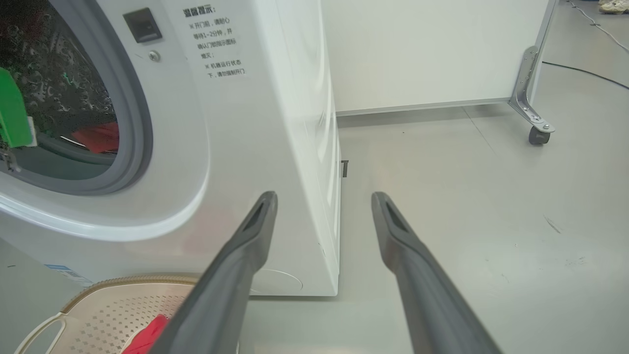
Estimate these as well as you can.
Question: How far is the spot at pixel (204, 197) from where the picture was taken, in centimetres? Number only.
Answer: 26.2

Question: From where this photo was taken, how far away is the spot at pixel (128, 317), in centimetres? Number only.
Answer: 42.0

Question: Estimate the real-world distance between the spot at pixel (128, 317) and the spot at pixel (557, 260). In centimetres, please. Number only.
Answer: 79.1

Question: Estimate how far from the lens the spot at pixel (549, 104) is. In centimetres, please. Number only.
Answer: 81.3

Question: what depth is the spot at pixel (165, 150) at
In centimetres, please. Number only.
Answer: 24.6

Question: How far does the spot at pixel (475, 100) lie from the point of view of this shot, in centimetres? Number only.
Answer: 77.0

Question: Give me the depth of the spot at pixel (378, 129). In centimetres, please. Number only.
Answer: 86.3

